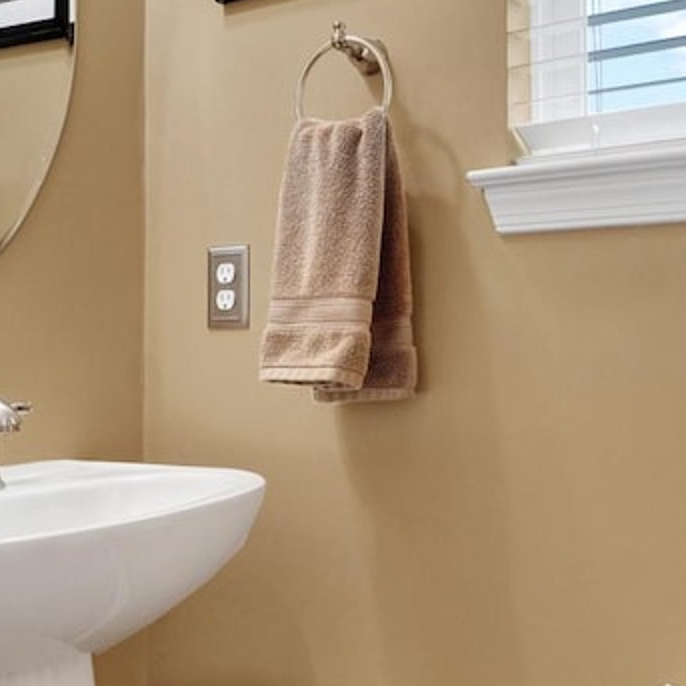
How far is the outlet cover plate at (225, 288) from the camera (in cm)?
153.8
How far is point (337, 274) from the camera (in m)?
1.289
